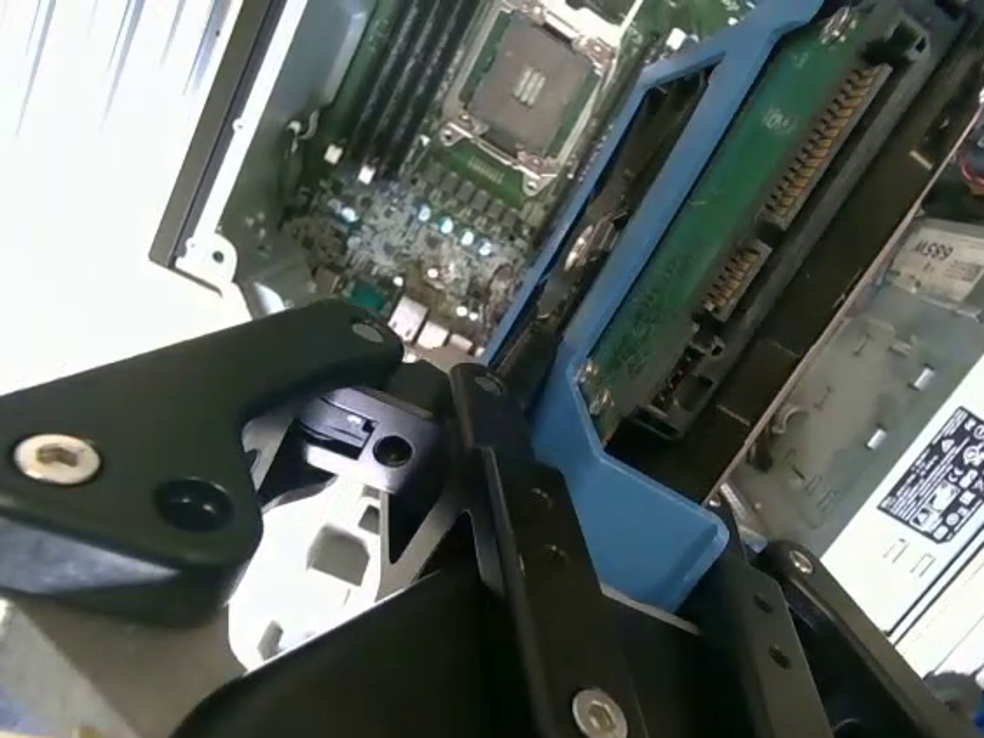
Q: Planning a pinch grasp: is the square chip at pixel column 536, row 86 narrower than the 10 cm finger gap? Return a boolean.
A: True
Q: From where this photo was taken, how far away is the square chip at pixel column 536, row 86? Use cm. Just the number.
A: 40.2
